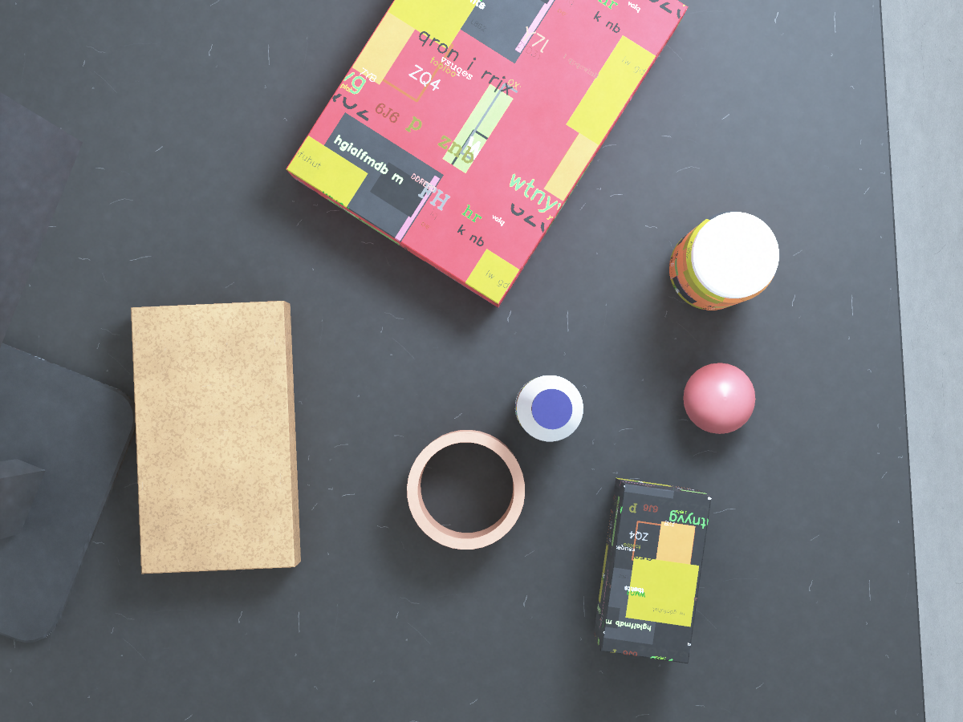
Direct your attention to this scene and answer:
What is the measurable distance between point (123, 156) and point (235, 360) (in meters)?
0.200

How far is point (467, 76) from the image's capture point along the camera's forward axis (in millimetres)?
1140

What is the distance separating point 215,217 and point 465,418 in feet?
0.865

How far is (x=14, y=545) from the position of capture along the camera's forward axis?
1178 millimetres

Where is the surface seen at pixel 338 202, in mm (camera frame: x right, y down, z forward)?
(-113, -125, 1140)

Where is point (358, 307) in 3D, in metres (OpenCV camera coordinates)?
(-0.101, -0.044, 1.190)

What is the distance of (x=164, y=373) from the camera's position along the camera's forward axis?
115.0 cm

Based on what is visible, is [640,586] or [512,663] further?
[512,663]

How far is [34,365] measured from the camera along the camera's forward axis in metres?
1.180

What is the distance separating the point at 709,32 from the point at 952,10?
42.2cm

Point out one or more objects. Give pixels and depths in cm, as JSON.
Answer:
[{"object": "jar", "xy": [724, 261], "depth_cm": 106.1}]

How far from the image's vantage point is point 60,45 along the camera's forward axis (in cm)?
119.6

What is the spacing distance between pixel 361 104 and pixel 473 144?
0.308 ft

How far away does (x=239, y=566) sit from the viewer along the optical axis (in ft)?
3.762

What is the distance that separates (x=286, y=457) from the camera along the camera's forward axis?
1.148m

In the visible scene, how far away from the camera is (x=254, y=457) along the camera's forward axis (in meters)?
1.148
